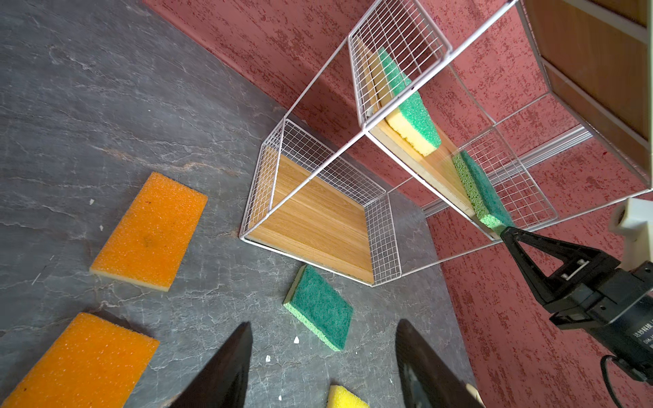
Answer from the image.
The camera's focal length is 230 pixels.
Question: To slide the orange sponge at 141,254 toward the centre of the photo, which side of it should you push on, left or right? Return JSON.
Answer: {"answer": "left"}

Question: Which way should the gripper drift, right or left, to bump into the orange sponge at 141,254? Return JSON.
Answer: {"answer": "left"}

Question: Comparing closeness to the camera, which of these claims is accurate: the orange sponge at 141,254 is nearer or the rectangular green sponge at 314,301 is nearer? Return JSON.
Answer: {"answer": "the orange sponge is nearer"}

